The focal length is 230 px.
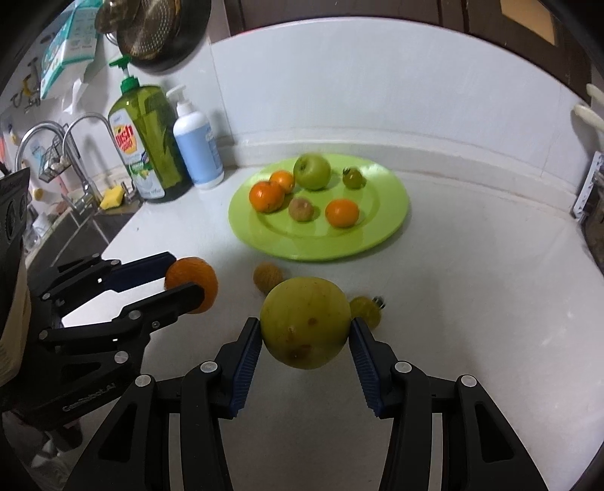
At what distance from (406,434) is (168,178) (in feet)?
1.407

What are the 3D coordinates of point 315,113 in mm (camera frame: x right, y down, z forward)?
(16, -229, 312)

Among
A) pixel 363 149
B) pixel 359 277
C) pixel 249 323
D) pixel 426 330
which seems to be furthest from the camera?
pixel 363 149

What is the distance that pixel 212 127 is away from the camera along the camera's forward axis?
36.0 cm

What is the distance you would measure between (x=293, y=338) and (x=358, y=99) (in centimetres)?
33.5

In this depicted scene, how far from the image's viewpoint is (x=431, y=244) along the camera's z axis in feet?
0.743

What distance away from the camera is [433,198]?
0.280 m

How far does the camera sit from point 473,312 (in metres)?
0.168

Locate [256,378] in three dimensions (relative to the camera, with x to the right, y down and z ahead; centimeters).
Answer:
(-3.8, 9.0, 15.9)

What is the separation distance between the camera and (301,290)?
0.109 metres

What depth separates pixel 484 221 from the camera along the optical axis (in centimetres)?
24.0

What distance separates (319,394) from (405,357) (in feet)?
0.229

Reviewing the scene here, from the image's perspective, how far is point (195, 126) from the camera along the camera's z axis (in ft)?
0.914

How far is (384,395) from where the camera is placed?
0.066 metres

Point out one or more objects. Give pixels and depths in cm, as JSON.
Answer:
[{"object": "white counter", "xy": [472, 302], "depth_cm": 17.4}, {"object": "small yellowish-green fruit", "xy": [366, 310], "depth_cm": 16.3}, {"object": "big yellow-green fruit", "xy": [306, 327], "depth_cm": 9.8}, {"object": "lone small orange", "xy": [342, 212], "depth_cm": 23.0}, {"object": "green plate", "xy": [385, 223], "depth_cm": 22.9}, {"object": "green dish-soap bottle", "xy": [145, 144], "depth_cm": 26.9}]

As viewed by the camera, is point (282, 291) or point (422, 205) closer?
point (282, 291)

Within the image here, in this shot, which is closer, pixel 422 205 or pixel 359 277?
pixel 359 277

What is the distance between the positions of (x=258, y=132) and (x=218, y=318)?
318mm
